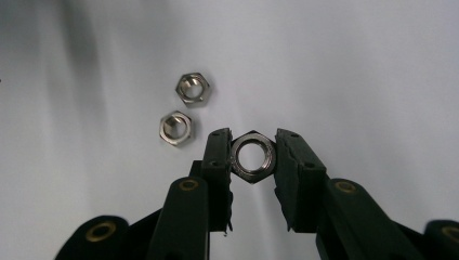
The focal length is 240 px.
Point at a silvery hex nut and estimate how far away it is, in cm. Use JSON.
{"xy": [175, 126], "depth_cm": 16.6}
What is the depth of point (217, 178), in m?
0.074
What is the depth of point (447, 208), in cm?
14.4
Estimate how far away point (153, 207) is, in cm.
15.7
